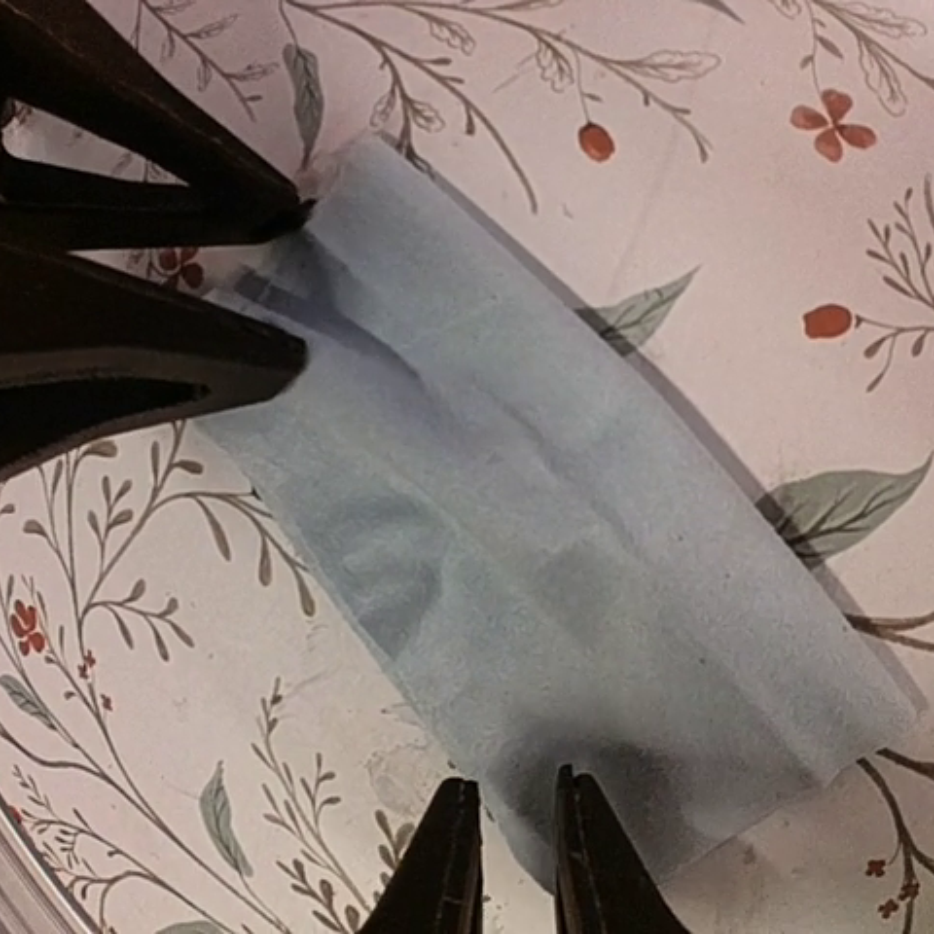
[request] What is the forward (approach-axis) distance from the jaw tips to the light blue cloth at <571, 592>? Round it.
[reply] 2cm
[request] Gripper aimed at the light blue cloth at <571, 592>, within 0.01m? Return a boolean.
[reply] false
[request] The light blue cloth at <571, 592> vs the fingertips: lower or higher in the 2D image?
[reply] higher
